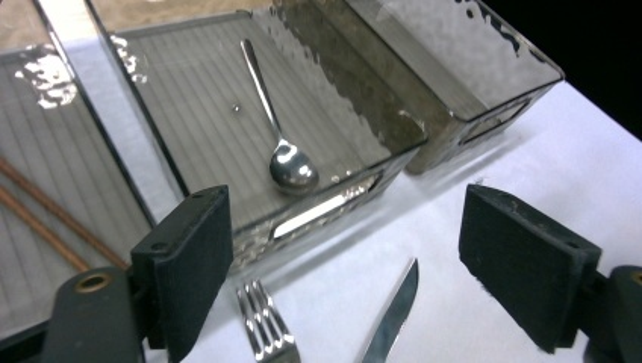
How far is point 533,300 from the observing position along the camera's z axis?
0.243ft

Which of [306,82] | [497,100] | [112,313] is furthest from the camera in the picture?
[497,100]

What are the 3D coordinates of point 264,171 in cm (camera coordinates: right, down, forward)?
(-4.5, -0.8, 26.2)

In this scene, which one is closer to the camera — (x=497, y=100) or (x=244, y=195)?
(x=244, y=195)

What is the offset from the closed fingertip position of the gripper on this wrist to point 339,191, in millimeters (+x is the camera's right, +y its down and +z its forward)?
(2, -2, 79)

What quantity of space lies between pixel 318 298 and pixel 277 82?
0.664 feet

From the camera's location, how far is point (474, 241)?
0.306 feet

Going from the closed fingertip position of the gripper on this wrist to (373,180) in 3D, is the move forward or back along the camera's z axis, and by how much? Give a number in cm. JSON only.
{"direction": "forward", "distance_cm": 11.0}

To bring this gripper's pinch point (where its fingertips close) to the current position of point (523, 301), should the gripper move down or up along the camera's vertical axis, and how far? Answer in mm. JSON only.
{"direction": "down", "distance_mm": 21}

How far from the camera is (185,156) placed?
0.832 ft

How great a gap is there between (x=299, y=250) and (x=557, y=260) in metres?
0.185

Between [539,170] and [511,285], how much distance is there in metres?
0.313

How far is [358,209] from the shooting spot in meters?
0.266

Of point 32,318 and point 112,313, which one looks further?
point 32,318

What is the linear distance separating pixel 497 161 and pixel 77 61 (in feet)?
1.297

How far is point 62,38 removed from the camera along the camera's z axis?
28.4 centimetres

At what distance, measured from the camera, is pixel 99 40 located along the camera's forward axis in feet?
0.957

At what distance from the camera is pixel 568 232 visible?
70 mm

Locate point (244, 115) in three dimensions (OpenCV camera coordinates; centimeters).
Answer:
(-6.7, -5.8, 28.6)

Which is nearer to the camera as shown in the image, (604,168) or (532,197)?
(532,197)

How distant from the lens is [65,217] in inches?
8.21

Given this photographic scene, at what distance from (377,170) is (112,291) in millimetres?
161

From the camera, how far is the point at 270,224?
173 millimetres

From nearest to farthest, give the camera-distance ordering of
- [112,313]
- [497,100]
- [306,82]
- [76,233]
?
1. [112,313]
2. [76,233]
3. [306,82]
4. [497,100]

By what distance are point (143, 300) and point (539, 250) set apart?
8.3 centimetres

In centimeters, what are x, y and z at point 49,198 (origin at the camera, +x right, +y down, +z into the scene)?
(-18.0, 1.1, 21.5)

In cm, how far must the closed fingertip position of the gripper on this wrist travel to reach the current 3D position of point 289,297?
13.0
